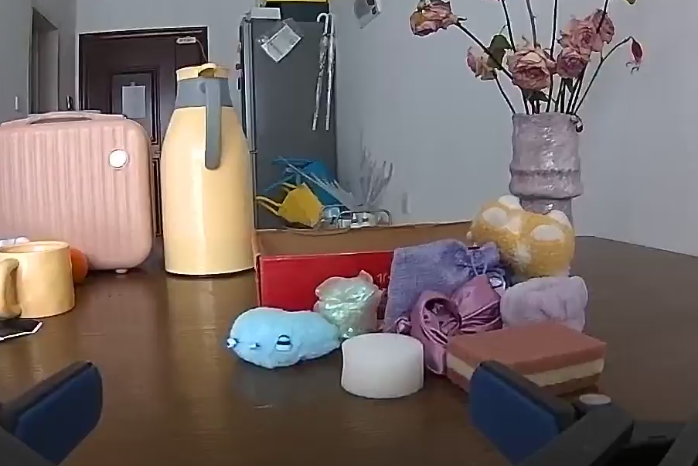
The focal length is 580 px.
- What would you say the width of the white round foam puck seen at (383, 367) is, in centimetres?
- About 5.7 centimetres
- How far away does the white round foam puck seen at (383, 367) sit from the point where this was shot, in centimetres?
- About 38.5 centimetres
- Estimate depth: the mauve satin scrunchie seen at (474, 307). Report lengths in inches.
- About 18.4 inches
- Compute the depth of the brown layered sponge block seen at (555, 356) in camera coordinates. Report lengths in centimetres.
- About 35.2 centimetres
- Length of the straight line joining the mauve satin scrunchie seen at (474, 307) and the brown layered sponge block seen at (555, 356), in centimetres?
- About 11.9 centimetres
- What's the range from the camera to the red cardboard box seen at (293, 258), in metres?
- About 0.569 metres
